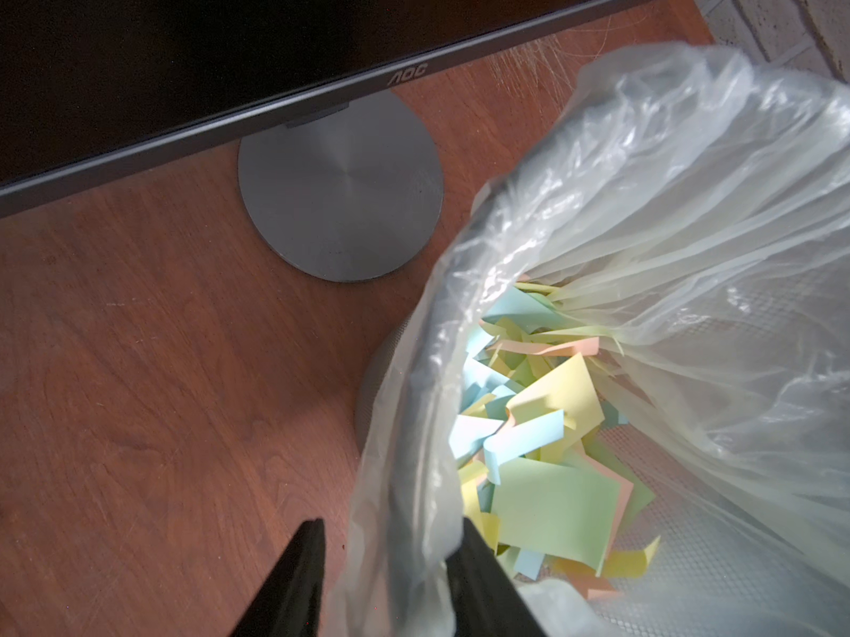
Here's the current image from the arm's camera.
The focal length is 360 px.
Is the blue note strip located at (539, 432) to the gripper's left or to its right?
Right
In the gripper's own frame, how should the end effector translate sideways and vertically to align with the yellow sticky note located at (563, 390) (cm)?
Right: 11.1 centimetres / down: 5.2 centimetres
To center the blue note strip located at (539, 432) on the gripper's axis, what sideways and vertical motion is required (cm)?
Right: 8.9 centimetres / down: 6.3 centimetres
